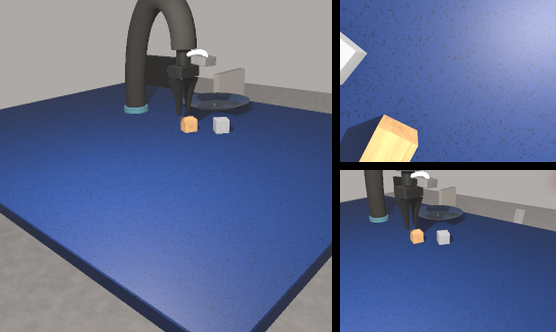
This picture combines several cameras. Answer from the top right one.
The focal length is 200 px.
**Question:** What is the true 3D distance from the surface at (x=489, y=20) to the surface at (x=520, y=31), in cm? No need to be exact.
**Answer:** About 3 cm, straight-line.

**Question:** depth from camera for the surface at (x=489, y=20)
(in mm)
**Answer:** It's about 209 mm away.

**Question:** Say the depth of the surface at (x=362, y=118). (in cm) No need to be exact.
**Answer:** Its depth is about 20 cm.

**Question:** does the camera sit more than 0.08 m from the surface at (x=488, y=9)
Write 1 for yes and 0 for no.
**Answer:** 1

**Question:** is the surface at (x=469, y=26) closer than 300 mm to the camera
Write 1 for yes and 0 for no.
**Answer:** 1

